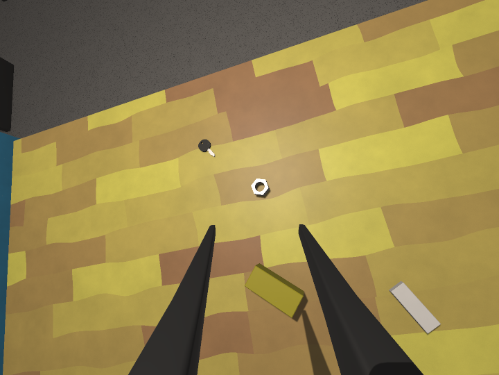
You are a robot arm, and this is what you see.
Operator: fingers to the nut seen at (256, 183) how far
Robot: 25.9 cm.
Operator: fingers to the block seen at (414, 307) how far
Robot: 30.6 cm.
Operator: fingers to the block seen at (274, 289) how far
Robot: 23.3 cm.
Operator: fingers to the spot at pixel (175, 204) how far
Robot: 32.8 cm.
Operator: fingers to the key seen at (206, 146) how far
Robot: 32.7 cm.
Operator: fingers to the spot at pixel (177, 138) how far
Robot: 37.3 cm.
